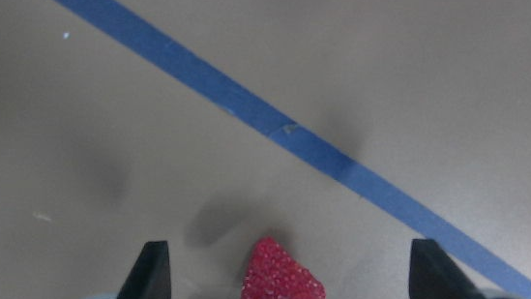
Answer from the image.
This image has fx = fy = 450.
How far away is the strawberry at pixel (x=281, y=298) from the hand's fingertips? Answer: 1.5 centimeters.
